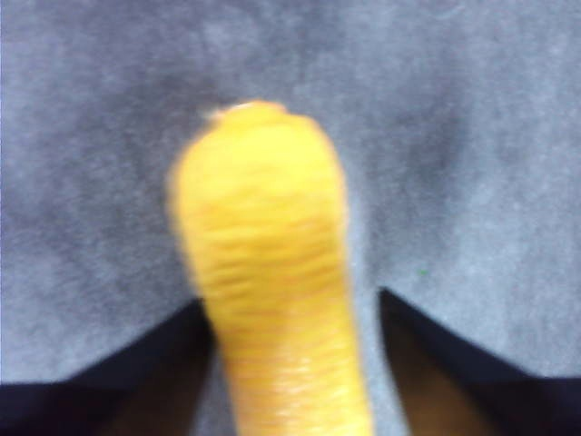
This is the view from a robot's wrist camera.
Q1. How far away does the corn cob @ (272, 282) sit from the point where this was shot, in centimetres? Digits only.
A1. 10.4

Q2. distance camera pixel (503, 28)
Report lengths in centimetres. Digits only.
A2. 13.1

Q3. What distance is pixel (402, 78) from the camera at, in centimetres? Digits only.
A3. 13.1

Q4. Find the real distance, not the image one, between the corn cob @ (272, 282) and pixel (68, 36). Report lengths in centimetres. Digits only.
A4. 9.1

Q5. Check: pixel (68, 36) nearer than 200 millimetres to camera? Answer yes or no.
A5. yes

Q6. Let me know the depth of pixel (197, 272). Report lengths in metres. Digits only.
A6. 0.109

